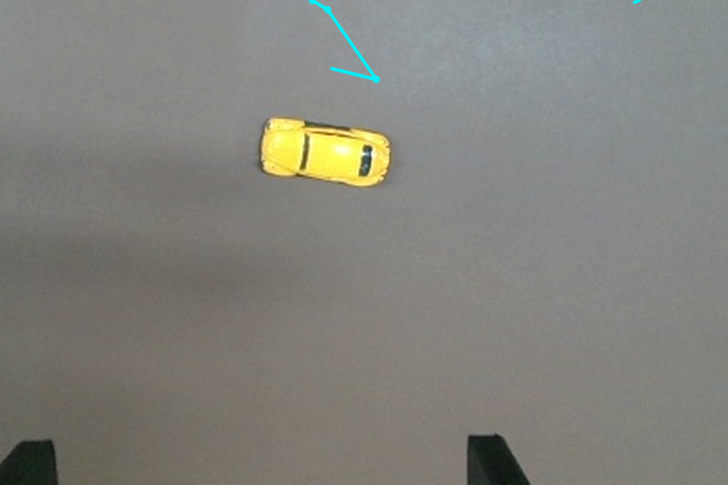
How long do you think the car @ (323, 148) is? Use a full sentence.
In the real world, the longest dimension of the car @ (323, 148) is about 106 millimeters.
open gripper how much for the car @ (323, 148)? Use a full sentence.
A gripper closing on the car @ (323, 148) needs an opening of about 42 millimeters.
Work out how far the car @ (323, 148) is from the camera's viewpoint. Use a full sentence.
The car @ (323, 148) appears at a camera distance of 551 millimeters.
